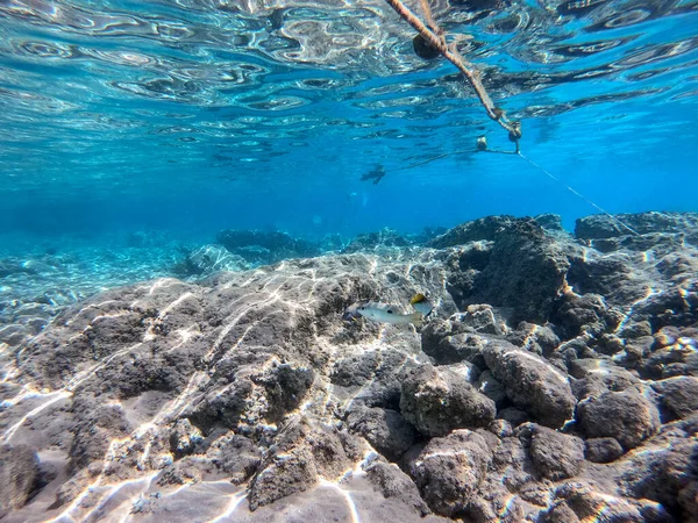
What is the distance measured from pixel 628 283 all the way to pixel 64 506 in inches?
344

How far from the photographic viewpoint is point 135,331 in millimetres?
4238

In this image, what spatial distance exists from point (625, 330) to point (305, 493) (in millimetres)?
5640

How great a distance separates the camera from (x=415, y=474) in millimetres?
2611

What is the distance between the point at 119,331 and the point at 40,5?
11007 millimetres

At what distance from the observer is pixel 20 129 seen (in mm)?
19438

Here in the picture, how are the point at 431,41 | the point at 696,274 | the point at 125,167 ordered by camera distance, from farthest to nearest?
the point at 125,167 > the point at 696,274 > the point at 431,41

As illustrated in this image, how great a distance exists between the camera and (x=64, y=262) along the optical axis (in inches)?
856

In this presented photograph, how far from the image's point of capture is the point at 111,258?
80.8 feet

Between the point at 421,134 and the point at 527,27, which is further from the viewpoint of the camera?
the point at 421,134

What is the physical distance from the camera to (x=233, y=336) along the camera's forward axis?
3.90 meters

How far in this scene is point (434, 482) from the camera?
249 cm

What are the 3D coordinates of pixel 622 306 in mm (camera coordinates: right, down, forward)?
(5010, 819, 5969)

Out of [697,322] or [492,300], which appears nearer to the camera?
[697,322]

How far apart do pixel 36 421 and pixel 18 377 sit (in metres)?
0.89

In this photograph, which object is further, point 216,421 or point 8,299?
point 8,299

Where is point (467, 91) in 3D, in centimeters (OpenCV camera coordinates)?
(578, -834, 1597)

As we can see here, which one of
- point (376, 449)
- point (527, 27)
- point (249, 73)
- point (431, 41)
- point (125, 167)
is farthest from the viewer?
point (125, 167)

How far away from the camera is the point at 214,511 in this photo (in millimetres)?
2164

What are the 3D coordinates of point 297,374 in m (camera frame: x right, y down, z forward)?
(-0.56, 1.23, 3.54)

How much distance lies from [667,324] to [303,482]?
20.3 feet

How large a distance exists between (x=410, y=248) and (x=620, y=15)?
32.9 feet

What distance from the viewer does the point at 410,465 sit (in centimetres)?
289
